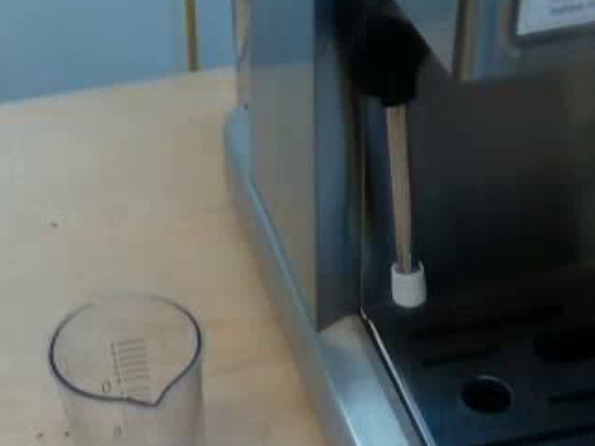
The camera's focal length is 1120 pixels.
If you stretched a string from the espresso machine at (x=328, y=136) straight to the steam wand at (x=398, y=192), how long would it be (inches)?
1.4 inches.
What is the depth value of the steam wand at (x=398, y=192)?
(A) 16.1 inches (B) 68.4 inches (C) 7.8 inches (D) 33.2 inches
A
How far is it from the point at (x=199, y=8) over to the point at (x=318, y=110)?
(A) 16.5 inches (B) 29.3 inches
B
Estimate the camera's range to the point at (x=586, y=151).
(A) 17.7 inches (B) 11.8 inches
A
